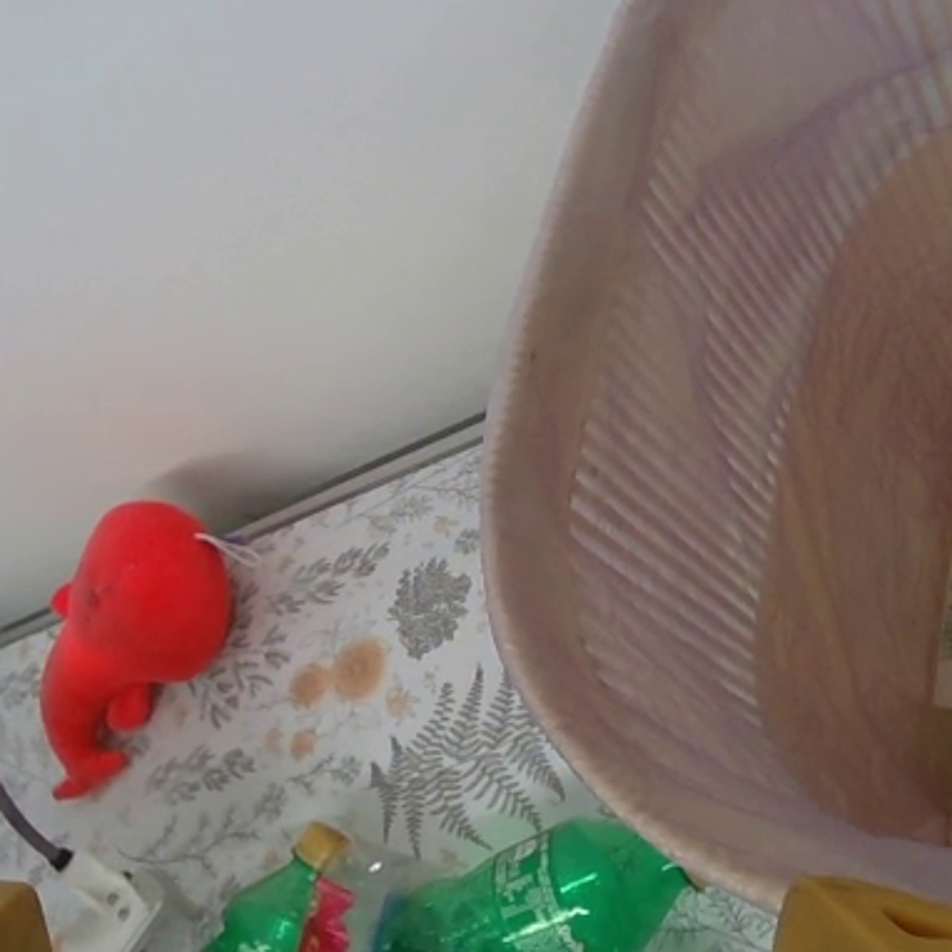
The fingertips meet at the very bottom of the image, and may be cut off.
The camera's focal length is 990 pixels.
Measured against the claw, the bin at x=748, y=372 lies right.
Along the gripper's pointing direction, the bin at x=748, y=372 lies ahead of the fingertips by 17.1 centimeters.
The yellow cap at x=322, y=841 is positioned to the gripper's left.
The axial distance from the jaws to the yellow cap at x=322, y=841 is 33.0 centimeters.
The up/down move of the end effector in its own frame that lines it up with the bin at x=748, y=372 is 0.9 centimeters up.
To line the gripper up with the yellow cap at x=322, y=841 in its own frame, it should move 4.4 centimeters left and 28.2 centimeters down.
